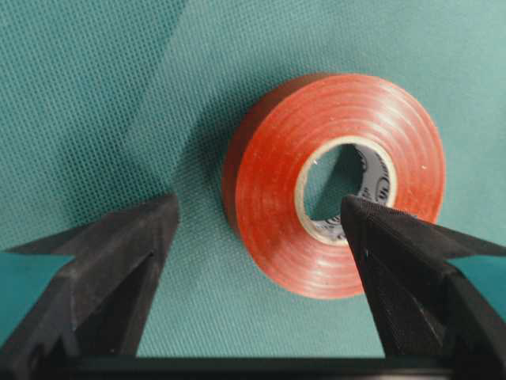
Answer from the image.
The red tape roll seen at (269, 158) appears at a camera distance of 15.2 cm.
